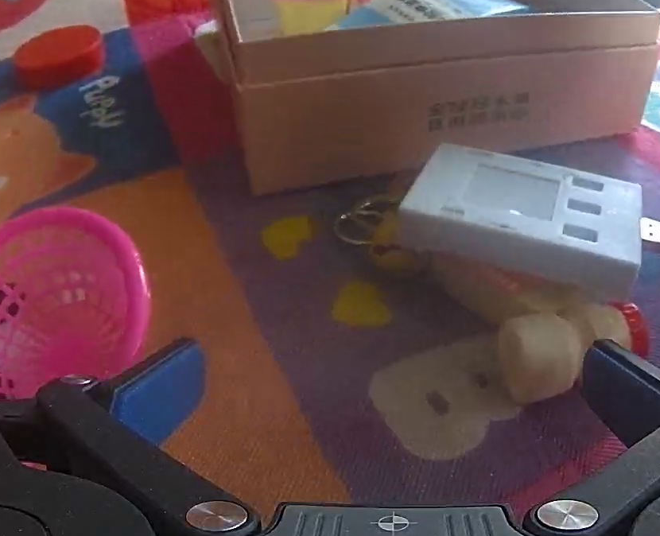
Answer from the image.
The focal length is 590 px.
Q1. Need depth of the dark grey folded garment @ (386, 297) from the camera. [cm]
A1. I'd need a view that shows the dark grey folded garment, and this one doesn't.

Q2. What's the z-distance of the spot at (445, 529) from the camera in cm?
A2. approx. 6.2 cm

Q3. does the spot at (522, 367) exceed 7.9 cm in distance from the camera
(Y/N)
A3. Y

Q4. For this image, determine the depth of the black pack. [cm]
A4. I don't see a black pack.

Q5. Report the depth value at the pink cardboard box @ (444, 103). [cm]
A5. approx. 23.7 cm

